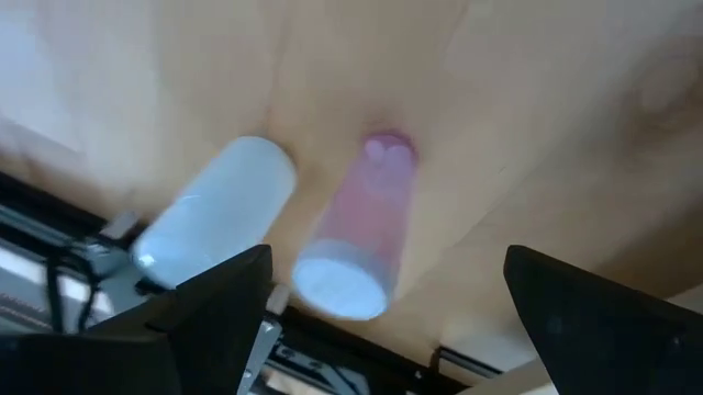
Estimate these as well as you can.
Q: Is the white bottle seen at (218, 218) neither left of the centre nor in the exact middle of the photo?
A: no
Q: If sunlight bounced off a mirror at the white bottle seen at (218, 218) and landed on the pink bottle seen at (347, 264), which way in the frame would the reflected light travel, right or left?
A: right
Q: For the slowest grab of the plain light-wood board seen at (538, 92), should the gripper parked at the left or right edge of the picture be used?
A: left
